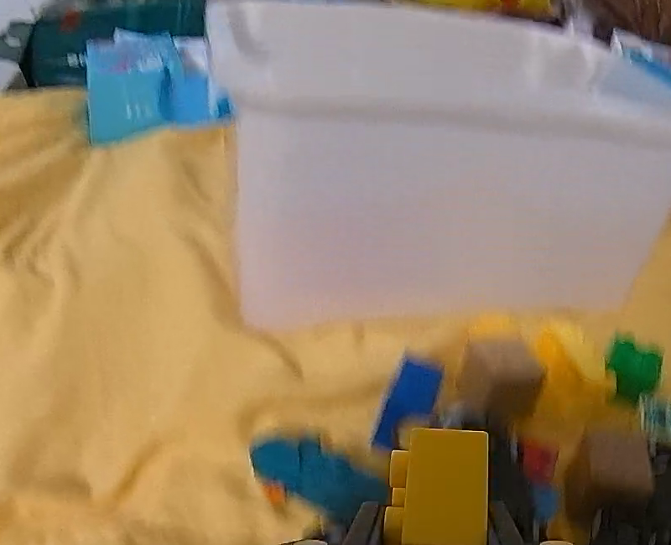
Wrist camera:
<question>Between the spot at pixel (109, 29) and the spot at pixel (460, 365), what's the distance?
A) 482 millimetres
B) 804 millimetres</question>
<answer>A</answer>
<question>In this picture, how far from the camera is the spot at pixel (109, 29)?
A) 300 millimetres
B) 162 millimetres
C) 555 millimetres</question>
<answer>C</answer>
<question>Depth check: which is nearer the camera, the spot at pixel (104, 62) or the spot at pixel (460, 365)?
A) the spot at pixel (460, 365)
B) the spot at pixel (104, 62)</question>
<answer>A</answer>
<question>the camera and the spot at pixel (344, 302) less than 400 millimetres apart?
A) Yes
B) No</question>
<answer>A</answer>
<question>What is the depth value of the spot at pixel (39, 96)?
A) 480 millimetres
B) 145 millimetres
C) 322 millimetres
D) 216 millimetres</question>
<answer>A</answer>
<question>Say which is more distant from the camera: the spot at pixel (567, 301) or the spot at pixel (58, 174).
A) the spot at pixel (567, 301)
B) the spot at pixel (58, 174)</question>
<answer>B</answer>
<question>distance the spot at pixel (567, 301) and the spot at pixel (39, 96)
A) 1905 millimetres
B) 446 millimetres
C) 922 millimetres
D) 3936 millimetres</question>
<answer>B</answer>
